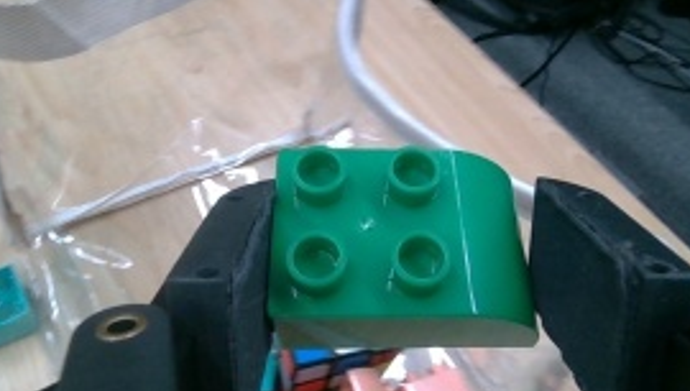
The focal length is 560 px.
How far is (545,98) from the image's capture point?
154.2 centimetres

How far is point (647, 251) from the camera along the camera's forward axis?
0.238 feet

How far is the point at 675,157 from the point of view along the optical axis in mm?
1479

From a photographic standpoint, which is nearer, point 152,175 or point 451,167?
point 451,167

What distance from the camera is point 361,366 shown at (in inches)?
10.70

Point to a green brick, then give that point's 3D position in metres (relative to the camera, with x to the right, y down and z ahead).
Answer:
(399,251), at (0.009, 0.009, 0.089)

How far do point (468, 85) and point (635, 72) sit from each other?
1.482 meters

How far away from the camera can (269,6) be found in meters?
0.495

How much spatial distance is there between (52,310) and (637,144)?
1536 mm

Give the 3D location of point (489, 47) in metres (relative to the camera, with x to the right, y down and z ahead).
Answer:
(0.434, -0.445, 1.645)

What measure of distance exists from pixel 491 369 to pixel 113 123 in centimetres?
29.5

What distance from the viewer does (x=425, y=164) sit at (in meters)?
0.100

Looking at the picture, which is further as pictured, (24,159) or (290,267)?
(24,159)

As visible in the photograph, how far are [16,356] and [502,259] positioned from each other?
0.281 m

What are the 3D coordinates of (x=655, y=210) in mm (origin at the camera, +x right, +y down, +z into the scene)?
(764, 37, 1343)

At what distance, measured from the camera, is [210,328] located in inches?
2.77

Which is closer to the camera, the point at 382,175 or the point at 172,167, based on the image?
the point at 382,175

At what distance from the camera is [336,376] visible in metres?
0.269
